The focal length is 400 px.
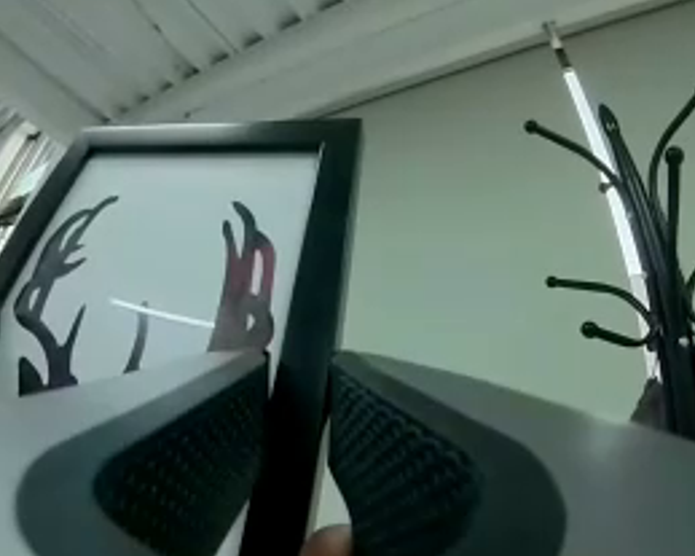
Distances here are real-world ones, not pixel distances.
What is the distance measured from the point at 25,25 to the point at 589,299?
9.835 feet

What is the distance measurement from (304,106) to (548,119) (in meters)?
1.104

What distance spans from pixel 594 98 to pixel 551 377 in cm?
92.1

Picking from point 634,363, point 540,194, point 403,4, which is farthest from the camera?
point 403,4

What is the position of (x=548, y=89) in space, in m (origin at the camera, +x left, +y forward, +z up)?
(-0.756, 1.300, 0.637)

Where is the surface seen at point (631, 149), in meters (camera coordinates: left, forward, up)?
(-0.903, 1.106, 0.344)

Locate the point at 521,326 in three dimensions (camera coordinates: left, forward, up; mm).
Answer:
(-484, 1140, -149)

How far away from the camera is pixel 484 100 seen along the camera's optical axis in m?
1.423

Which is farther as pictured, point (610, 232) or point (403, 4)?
point (403, 4)

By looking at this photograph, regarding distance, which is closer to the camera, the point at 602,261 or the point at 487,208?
the point at 602,261

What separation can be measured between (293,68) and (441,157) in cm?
82.6

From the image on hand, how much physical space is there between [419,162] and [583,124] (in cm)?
59.5

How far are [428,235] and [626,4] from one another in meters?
1.141

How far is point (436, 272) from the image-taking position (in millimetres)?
1316

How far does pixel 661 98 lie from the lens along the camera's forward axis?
3.560 ft

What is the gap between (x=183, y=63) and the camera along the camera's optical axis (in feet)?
6.236

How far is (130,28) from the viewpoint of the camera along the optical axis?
1665mm

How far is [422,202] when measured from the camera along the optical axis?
1422mm

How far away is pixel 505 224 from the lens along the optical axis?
125.0 centimetres

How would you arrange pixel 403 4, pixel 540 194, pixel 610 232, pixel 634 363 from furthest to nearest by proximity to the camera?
pixel 403 4, pixel 540 194, pixel 610 232, pixel 634 363

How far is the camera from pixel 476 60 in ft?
4.744

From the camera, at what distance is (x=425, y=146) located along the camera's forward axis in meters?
1.485
